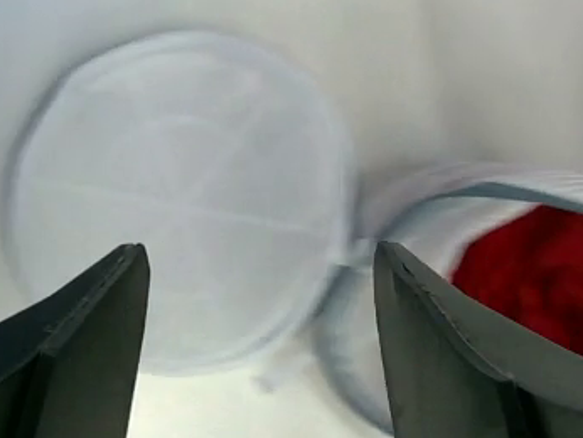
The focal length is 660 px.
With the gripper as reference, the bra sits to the right.
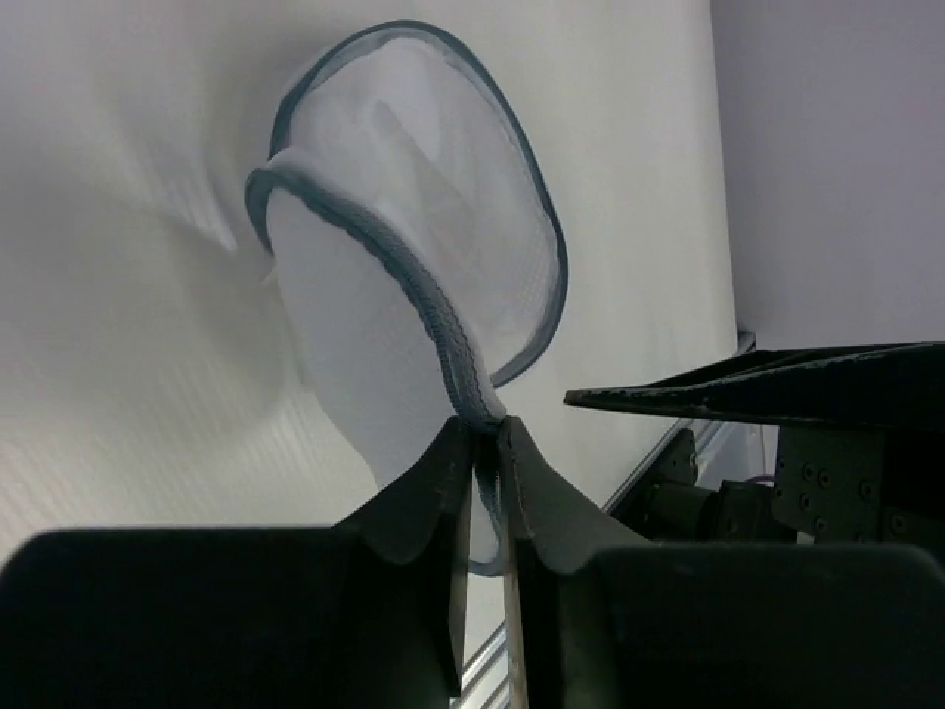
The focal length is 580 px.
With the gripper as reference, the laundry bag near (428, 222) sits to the left.
